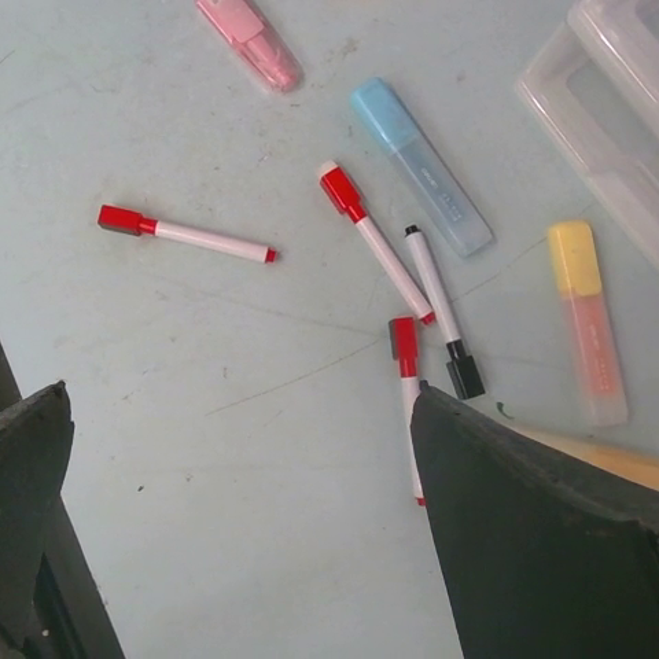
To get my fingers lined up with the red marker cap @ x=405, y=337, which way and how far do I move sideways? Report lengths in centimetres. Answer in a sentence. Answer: Compared with the fingertips, the red marker cap @ x=405, y=337 sits off to the side by 9.1 cm right.
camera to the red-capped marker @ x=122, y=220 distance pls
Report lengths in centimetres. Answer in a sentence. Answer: Looking through the camera, the red-capped marker @ x=122, y=220 is about 34.5 cm away.
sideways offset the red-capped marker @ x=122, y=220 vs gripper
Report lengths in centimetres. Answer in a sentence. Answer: In the left-right direction, the red-capped marker @ x=122, y=220 is displaced from the claw by 7.0 cm left.
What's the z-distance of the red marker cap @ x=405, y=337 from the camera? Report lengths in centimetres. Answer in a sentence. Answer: The photo places the red marker cap @ x=405, y=337 at a depth of 33.3 cm.
